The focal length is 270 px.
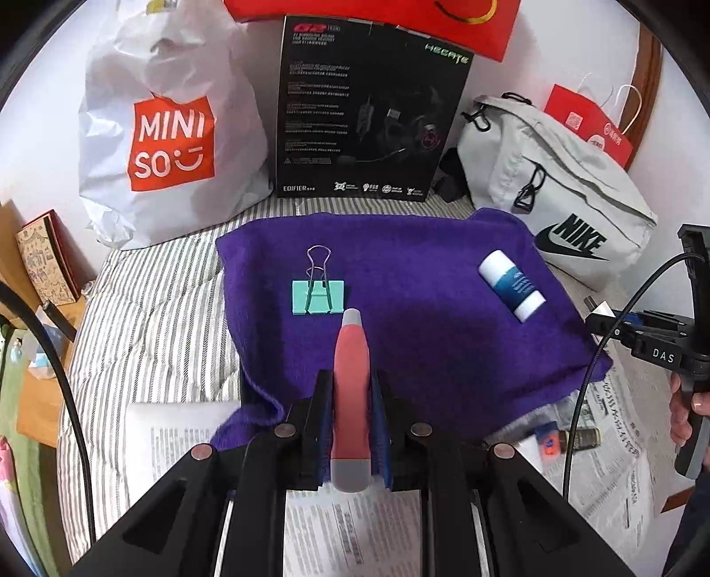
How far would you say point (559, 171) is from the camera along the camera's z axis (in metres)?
0.25

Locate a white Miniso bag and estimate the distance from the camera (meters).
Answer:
[168, 133], 0.150 meters

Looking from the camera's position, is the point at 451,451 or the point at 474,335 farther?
the point at 474,335

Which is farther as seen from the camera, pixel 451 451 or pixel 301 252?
pixel 301 252

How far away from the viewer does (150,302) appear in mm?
209

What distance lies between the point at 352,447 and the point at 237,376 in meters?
0.12

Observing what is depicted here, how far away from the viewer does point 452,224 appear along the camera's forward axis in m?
0.28

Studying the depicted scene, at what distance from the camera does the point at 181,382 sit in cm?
17.5

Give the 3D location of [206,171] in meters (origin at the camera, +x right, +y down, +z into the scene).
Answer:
(-0.130, -0.123, 0.197)

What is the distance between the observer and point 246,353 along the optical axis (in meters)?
0.16

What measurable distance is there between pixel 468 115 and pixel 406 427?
16.48 inches

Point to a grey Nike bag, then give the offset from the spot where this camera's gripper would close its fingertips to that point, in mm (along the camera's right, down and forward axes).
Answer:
[559,195], offset (273, -183, 125)

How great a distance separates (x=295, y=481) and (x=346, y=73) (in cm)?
32.1

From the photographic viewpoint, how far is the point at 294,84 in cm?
20.4

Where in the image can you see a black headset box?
(368, 111)

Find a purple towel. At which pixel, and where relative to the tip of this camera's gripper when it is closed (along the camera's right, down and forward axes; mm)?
[421,284], offset (68, -58, 126)

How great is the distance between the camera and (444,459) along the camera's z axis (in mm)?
61

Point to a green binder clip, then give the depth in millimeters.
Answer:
(317, 296), 216 millimeters

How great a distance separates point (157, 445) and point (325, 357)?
0.476ft

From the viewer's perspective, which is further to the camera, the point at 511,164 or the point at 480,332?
the point at 511,164

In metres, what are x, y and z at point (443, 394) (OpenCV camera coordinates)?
(0.071, 0.066, 0.193)

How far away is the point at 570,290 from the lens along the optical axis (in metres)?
0.31

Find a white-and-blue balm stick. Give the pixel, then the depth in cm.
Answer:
(511, 284), 23.9 cm
